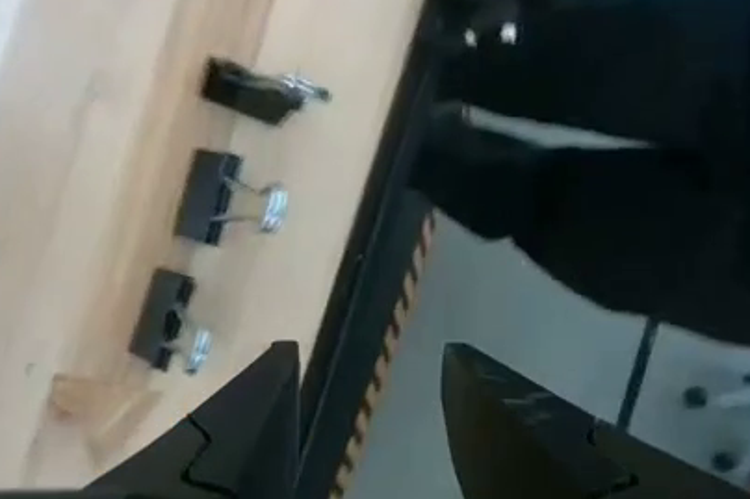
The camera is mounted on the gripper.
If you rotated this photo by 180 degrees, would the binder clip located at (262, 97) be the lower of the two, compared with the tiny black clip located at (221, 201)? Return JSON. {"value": "yes"}
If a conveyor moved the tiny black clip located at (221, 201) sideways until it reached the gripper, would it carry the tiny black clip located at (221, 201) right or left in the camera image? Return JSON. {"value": "right"}
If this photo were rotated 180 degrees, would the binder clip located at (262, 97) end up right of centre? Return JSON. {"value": "yes"}
